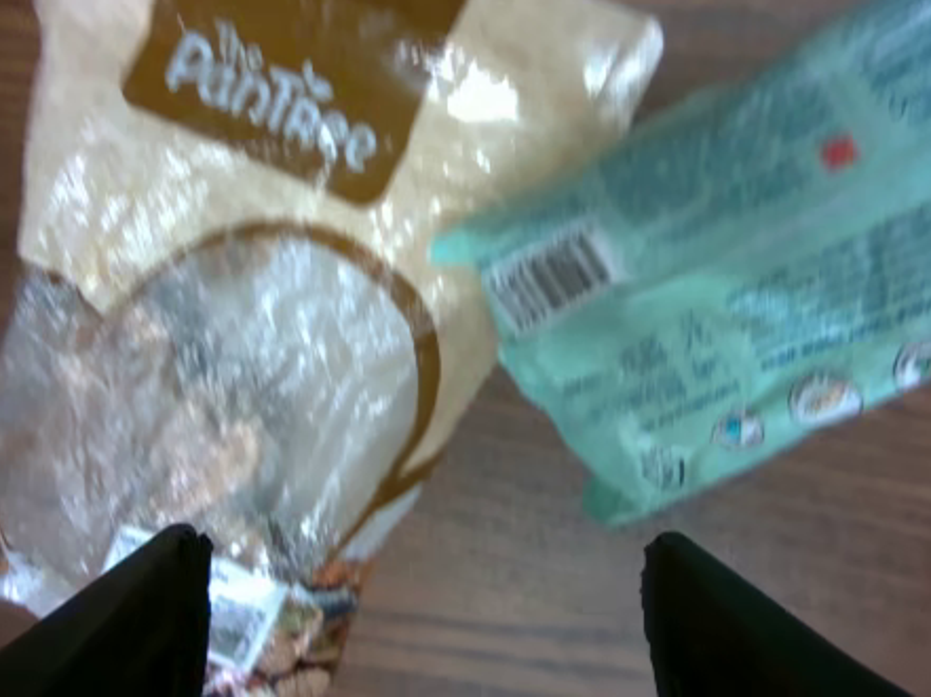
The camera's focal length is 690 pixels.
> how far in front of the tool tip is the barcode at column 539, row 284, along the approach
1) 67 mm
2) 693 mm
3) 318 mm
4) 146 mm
1
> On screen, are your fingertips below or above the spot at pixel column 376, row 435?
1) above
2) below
2
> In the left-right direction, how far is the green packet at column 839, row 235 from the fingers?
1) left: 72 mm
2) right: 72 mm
2
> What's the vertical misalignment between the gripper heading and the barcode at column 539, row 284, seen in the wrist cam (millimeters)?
up: 15 mm
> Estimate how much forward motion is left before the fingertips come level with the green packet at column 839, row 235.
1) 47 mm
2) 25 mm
1
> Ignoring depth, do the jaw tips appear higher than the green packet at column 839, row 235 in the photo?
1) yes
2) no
2
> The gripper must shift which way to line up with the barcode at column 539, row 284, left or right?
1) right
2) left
1
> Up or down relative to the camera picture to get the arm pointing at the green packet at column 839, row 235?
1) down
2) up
2
